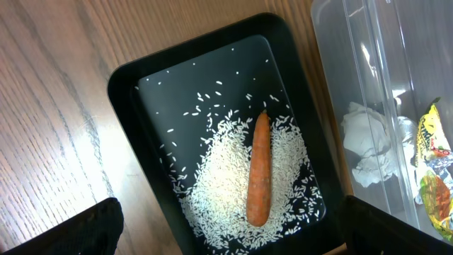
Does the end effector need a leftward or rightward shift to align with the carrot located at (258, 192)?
right
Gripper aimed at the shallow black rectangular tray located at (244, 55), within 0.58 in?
no
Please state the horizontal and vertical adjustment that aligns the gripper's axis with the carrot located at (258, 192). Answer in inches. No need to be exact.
right 1, down 4
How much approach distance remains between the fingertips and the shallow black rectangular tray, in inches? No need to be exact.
8
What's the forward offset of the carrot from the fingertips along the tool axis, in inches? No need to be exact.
5
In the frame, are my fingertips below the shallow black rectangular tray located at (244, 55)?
yes
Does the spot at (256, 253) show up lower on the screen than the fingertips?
yes
